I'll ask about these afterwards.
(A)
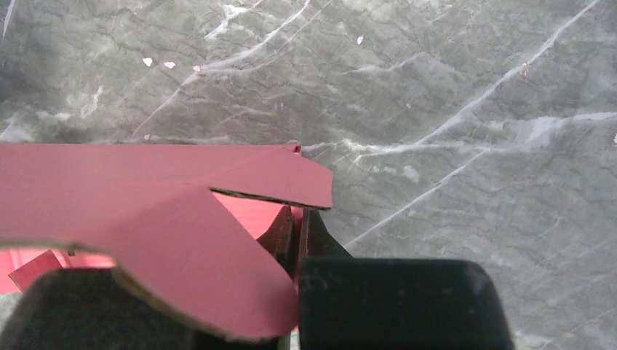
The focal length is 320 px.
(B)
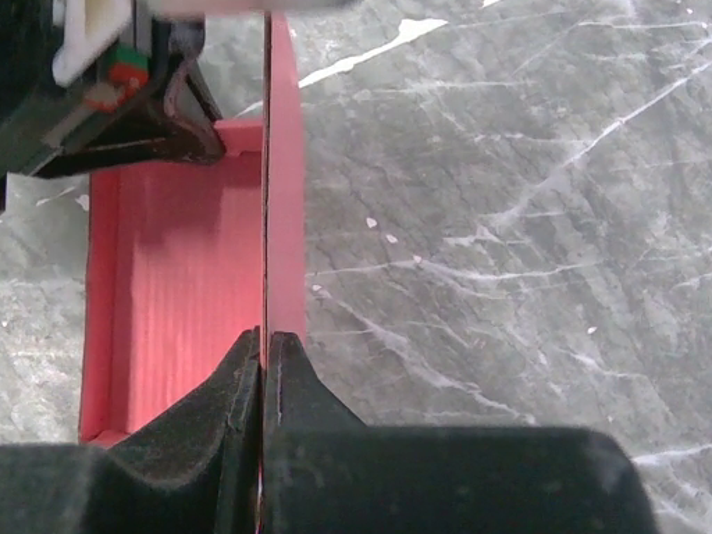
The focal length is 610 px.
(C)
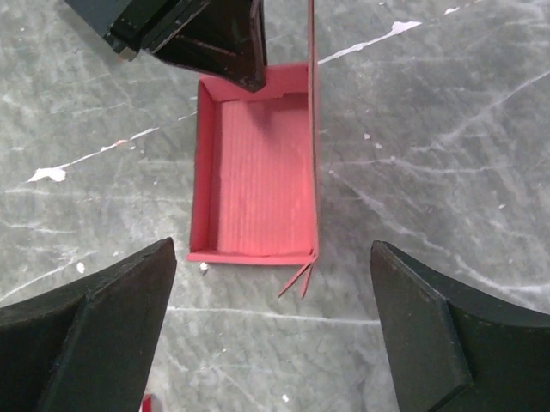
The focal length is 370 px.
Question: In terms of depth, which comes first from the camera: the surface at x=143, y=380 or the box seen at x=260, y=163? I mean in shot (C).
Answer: the surface at x=143, y=380

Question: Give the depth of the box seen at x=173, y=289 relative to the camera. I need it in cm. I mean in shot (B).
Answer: 24.2 centimetres

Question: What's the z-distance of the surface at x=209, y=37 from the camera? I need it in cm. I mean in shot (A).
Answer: 14.0 centimetres

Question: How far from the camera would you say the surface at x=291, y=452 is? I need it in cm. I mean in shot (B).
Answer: 3.4 centimetres

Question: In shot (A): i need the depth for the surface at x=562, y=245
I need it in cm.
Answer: 14.3 centimetres

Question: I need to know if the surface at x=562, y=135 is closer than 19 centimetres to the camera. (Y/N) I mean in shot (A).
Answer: Y

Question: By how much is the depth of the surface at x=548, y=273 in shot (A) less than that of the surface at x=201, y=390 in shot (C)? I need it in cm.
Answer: 9.4 centimetres

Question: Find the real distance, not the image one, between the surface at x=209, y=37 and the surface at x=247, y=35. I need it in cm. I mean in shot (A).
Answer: 1.8 centimetres

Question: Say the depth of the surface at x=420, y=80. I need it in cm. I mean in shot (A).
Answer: 13.4 centimetres

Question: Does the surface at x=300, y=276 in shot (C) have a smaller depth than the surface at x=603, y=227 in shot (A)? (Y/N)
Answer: N

